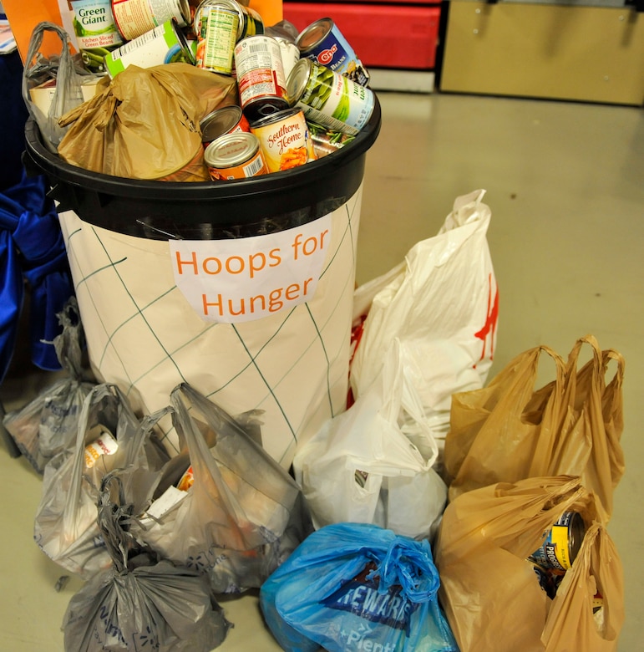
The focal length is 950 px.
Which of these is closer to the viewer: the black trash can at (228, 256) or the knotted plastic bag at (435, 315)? The black trash can.
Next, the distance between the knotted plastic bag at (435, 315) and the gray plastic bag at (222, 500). 1.7ft.
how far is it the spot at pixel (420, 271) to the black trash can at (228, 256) 1.5ft.
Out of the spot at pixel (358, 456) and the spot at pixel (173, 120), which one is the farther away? The spot at pixel (358, 456).
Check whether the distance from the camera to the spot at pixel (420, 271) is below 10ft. Yes.
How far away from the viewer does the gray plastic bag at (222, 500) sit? 4.7ft.
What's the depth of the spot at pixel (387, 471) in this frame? 4.8ft.
